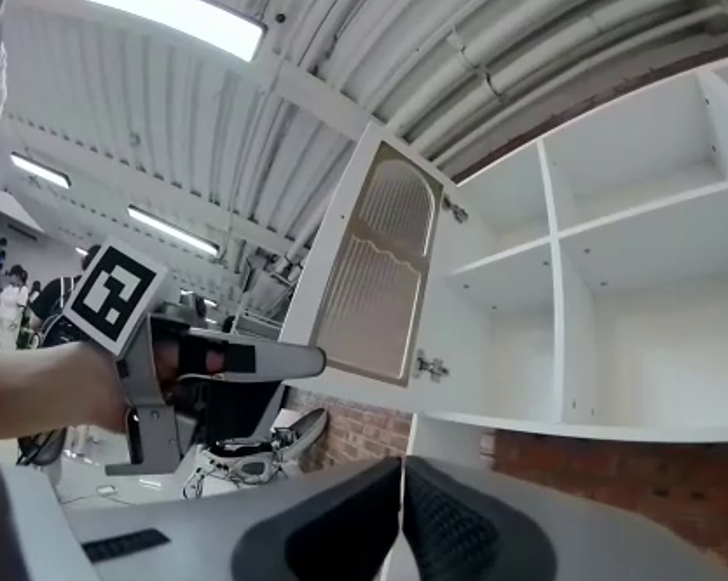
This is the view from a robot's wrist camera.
Camera distance of the door seen at (379, 266)? Give it in centimetres. Round it.

53 cm

Is the surface at (343, 102) in excess of 200 cm from the lens? Yes or no?

no

The surface at (594, 375) is how far from the camera? Give it in centimetres. Round it.

37 cm

Can you tell how far the surface at (295, 124) is from the camera? Give it in centimetres. Round it.

175 cm

Depth ordering question: the surface at (594, 269) in front of the surface at (610, 431) relative to the camera? Yes or no?

no

